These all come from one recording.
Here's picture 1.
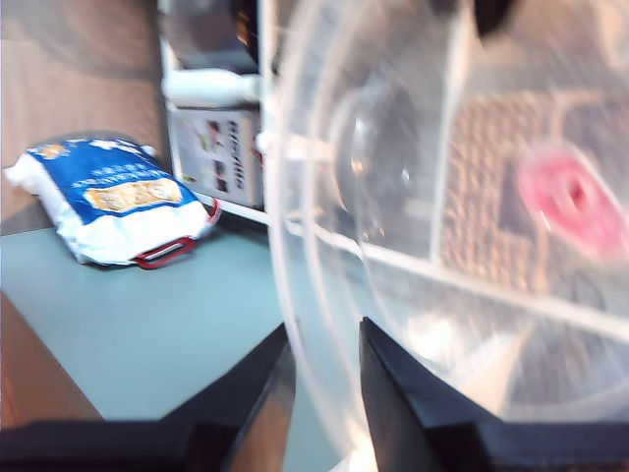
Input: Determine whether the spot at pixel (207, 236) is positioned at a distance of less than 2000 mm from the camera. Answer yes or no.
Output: yes
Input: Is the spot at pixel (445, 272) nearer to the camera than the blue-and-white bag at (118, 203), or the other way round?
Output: spot at pixel (445, 272)
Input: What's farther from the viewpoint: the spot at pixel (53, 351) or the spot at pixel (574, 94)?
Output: spot at pixel (53, 351)
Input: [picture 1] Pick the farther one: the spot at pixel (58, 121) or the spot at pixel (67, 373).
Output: spot at pixel (58, 121)
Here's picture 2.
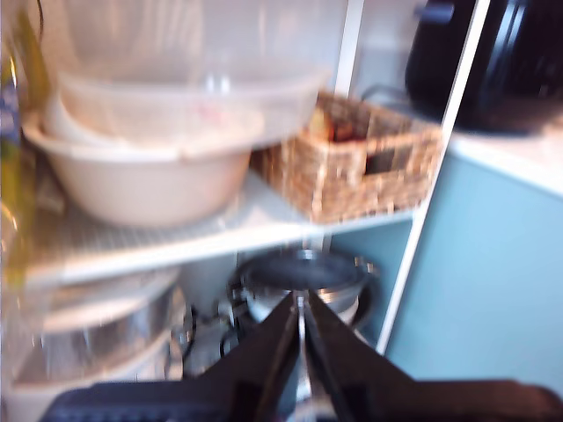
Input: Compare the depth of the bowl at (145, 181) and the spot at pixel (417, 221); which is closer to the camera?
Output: bowl at (145, 181)
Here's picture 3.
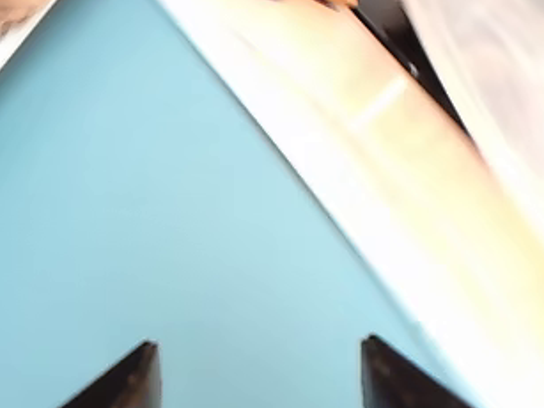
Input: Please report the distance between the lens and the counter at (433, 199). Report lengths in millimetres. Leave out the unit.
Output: 555
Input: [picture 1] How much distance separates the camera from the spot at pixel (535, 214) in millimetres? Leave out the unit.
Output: 421
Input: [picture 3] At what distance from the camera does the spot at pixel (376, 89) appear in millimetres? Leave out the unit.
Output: 687
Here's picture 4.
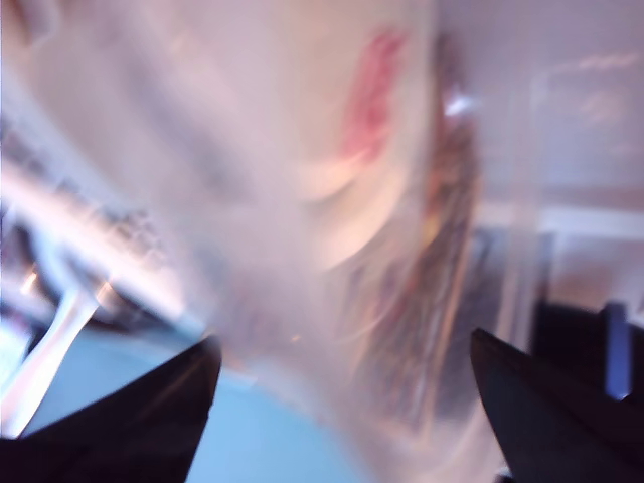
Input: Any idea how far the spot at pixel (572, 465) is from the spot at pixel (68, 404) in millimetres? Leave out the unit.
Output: 702
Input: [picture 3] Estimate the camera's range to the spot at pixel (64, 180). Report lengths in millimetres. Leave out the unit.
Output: 545
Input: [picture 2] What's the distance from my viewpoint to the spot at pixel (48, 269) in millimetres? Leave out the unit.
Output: 361
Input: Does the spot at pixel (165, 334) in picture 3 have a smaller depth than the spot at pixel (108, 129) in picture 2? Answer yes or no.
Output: no
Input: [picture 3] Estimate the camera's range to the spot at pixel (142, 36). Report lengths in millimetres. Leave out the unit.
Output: 507
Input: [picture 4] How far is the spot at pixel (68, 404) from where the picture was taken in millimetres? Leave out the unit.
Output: 630
